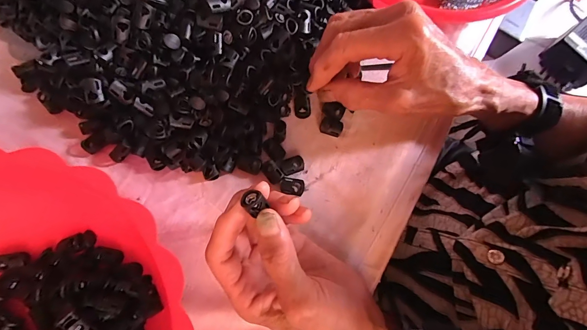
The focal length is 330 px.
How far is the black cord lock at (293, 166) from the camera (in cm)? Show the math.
Edges: (280, 169), (304, 161)
True size ≈ 2.1 cm
Size in pixels = √((304 - 280)² + (169 - 161)²) = 25 px
Distance = focal length · true size / size in pixels = 330 · 2.1 / 25 = 27.7 cm
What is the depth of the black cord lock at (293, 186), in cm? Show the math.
Edges: (279, 184), (304, 188)
True size ≈ 2.2 cm
Size in pixels = √((304 - 279)² + (188 - 184)²) = 25 px
Distance = focal length · true size / size in pixels = 330 · 2.2 / 25 = 29.0 cm
